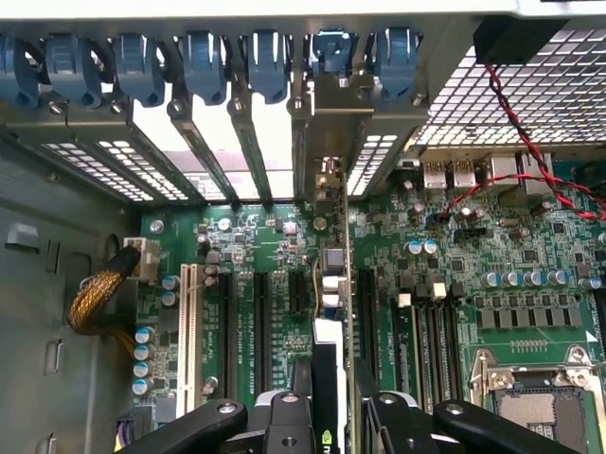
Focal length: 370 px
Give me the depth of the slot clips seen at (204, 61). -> Close to 0.107 m.
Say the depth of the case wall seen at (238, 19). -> The depth is 0.088 m.
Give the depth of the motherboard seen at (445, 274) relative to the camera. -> Approximately 0.225 m.
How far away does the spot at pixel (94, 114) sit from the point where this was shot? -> I'd estimate 0.124 m.
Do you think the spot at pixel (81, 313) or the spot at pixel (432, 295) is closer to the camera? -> The spot at pixel (81, 313), I think.
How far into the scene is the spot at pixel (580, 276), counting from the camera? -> Its depth is about 0.225 m.
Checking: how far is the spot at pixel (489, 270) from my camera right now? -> About 0.226 m from the camera.
